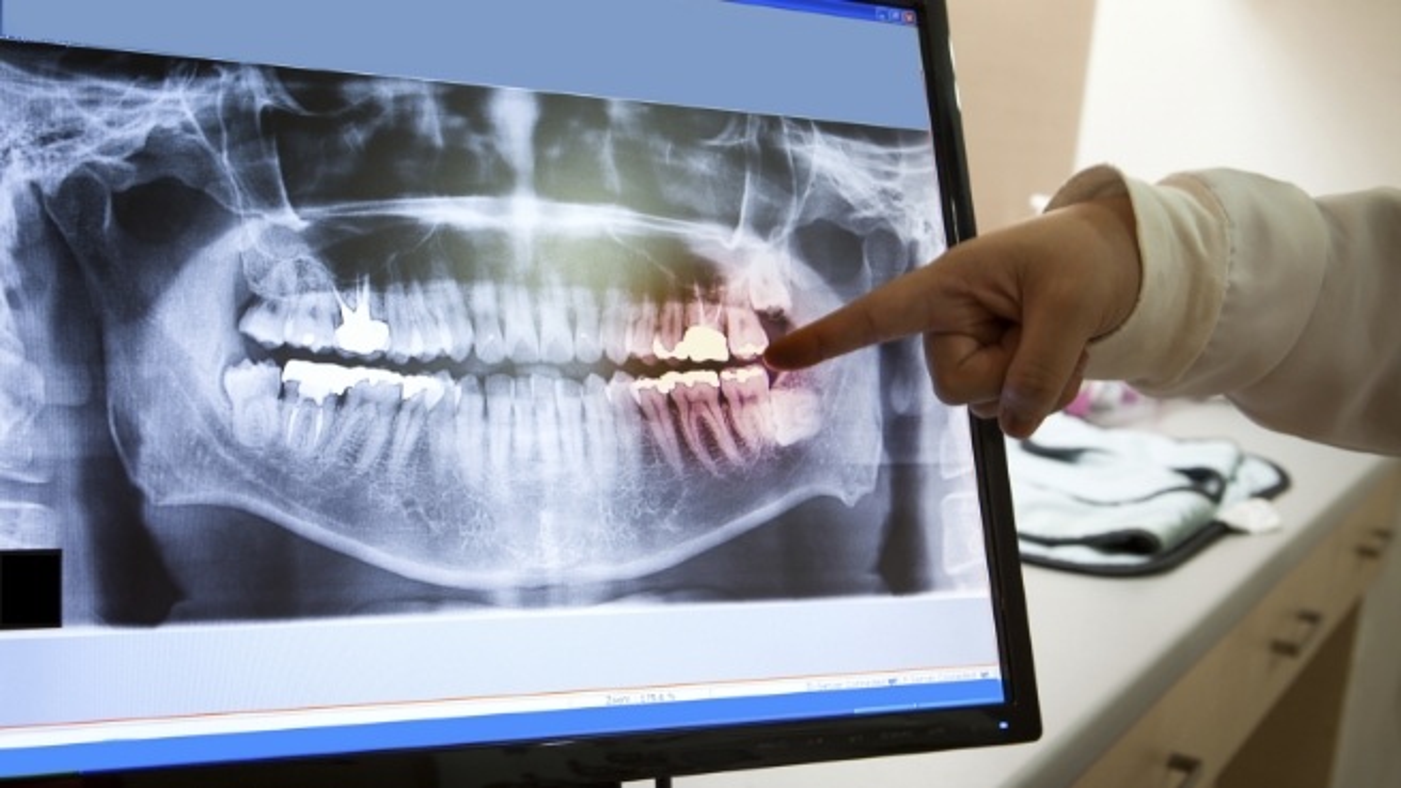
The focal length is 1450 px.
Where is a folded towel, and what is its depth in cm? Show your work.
Position in the image: (1126, 496)
Opposite edges: (1013, 500), (1288, 485)
Span in pixels = √((1288 − 1013)² + (500 − 485)²) = 275 px
Physical span ≈ 21.0 cm
Depth = focal length × physical span ÷ span in pixels = 1450 × 21.0 ÷ 275 = 110.7 cm
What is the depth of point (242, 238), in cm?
52.8
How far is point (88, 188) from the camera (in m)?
0.51
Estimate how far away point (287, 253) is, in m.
0.53
